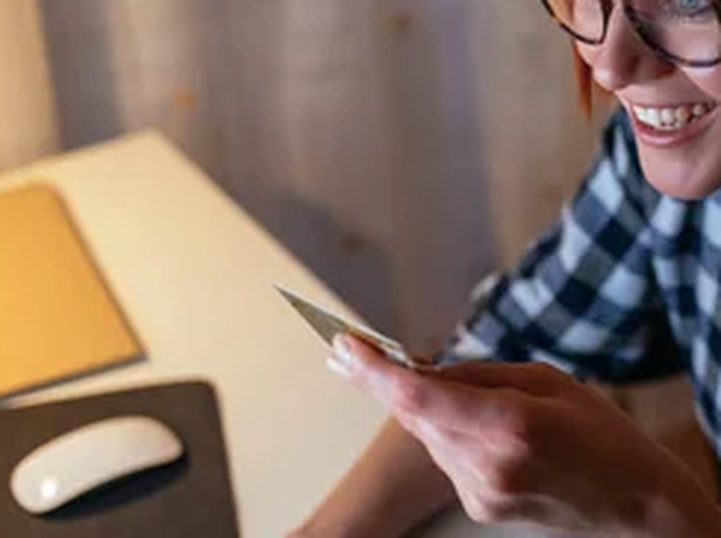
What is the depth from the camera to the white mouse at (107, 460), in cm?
102.2
